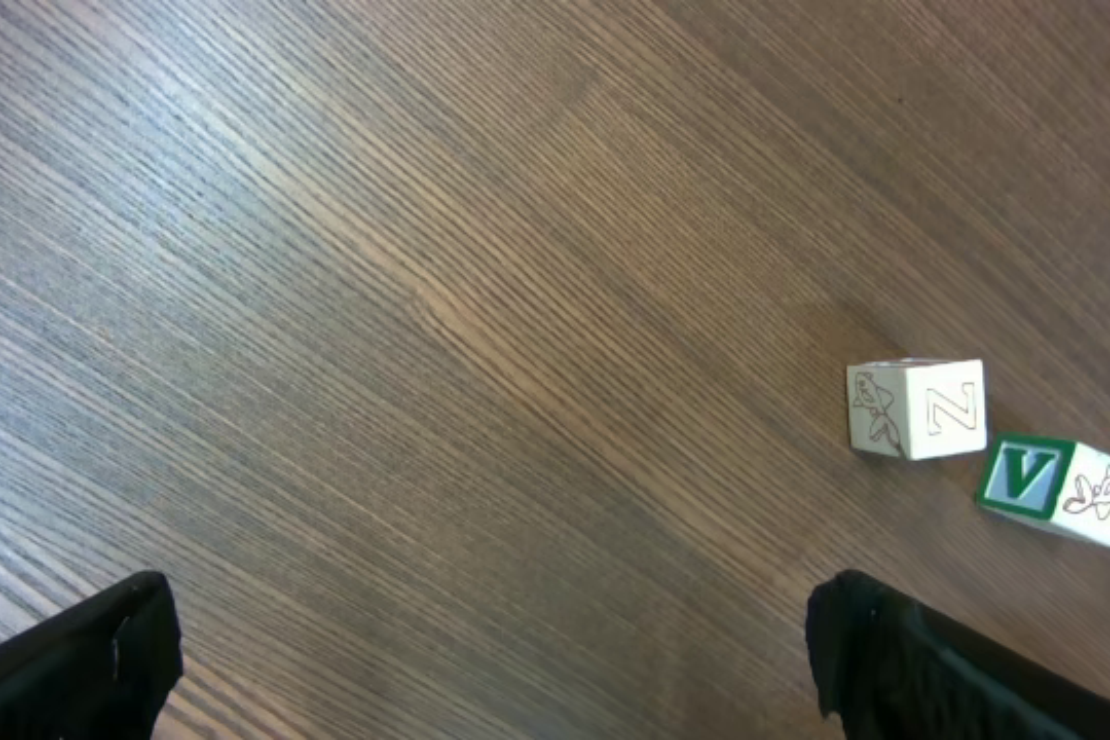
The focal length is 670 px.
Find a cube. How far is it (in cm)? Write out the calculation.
Pixel: (1059, 484)
Edges: (1046, 528), (1073, 442)
Size in the image = √((1073 − 1046)² + (528 − 442)²) = 90 px
Actual size ≈ 3.1 cm
Distance from the camera = focal length × actual size / size in the image = 670 × 3.1 / 90 = 23.1 cm
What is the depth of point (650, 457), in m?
0.227
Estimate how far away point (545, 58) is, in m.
0.217
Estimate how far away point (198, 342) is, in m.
0.198
